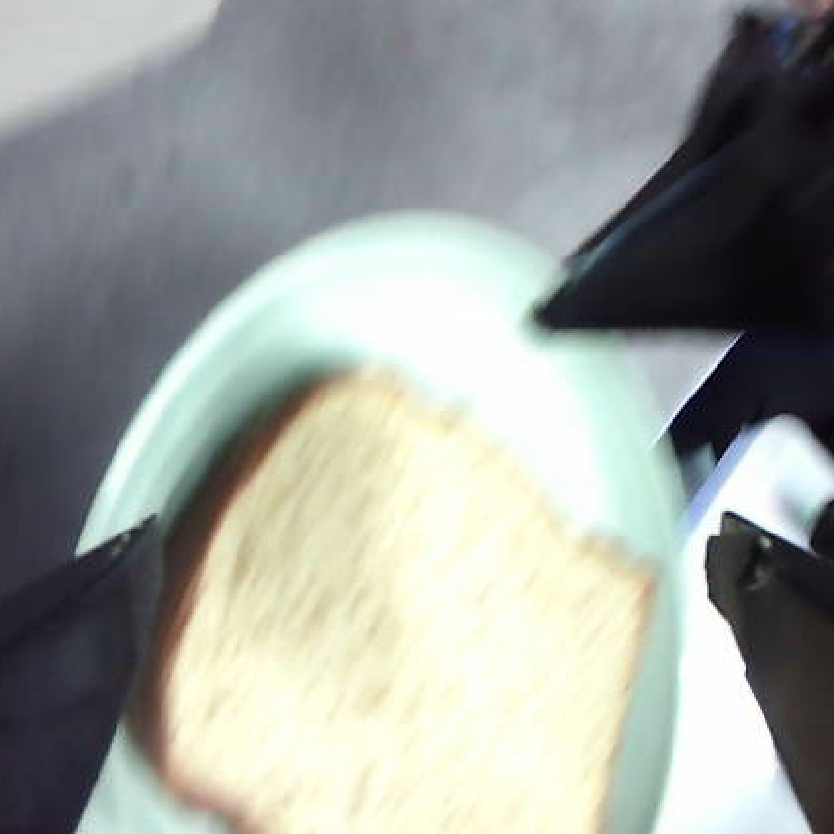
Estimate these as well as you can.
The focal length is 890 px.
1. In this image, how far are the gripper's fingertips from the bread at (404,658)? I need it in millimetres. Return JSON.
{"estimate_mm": 44}
